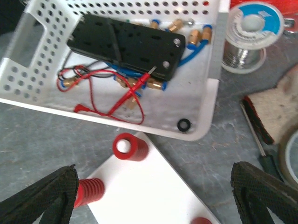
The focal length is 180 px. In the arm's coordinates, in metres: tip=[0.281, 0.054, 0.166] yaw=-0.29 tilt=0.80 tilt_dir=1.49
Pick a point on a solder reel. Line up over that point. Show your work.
Solder reel: pixel (249, 30)
Where the gripper would land: (175, 171)
Offset right in the picture ≈ 0.097 m
Offset up in the picture ≈ 0.153 m
Picture right, in the arm's axes = (cos(yaw), sin(yaw)) = (cos(-0.29), sin(-0.29)) = (0.958, -0.286)
Picture up, in the arm's axes = (-sin(yaw), cos(yaw)) = (0.286, 0.958)
Move = offset right × picture right + offset up × picture up = 0.097 × (0.958, -0.286) + 0.153 × (0.286, 0.958) = (0.137, 0.119) m
New position = tip + move = (0.281, 0.054) + (0.137, 0.119) = (0.418, 0.173) m
Distance to move = √(0.137² + 0.119²) = 0.181 m
Lined up before moving (within 0.02 m)? 0.181 ≥ 0.02, so no
